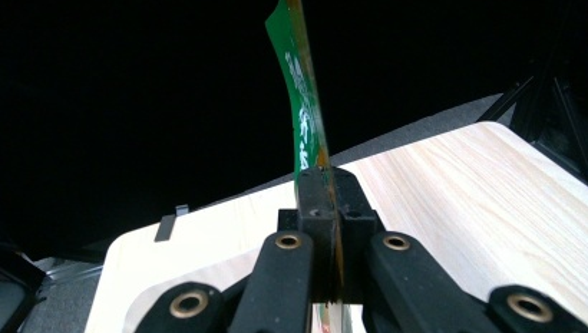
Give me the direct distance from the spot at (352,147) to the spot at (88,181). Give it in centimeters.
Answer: 89.6 cm.
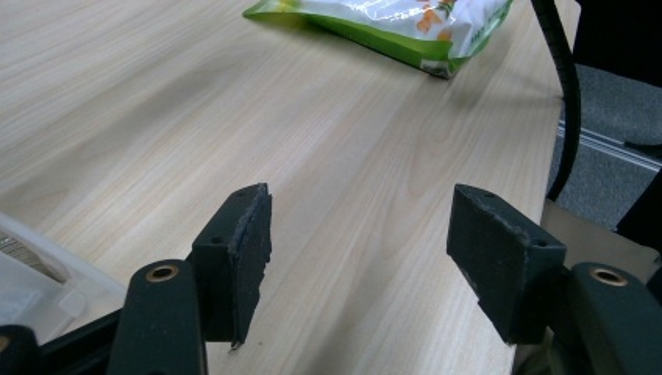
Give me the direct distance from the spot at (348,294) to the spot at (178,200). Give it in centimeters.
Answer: 10.6 cm.
